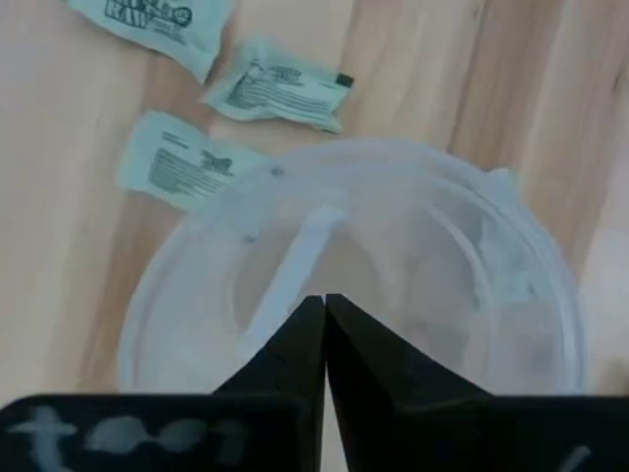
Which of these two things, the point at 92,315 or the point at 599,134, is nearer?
the point at 92,315

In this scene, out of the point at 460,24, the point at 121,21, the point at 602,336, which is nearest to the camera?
the point at 121,21

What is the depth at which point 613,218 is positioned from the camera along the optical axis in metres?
0.198

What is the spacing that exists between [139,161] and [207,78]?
4.3cm

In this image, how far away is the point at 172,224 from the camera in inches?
6.64

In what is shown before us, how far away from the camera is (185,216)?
0.169 meters

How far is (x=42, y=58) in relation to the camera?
157mm

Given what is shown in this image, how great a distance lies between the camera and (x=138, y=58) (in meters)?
0.162

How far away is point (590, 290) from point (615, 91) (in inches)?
3.50

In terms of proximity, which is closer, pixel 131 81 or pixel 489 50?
pixel 131 81

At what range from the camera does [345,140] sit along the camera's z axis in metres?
0.177

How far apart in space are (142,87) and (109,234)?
0.195ft

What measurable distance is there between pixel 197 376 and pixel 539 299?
0.154 metres

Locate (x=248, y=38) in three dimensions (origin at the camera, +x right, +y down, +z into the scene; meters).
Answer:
(-0.027, -0.079, 0.168)

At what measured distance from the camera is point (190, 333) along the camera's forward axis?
0.173m

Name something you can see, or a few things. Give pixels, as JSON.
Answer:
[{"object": "clear cup", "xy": [353, 262]}]

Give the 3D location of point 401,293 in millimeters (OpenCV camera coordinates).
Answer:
(37, 25, 185)

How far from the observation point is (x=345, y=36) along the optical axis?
174 millimetres
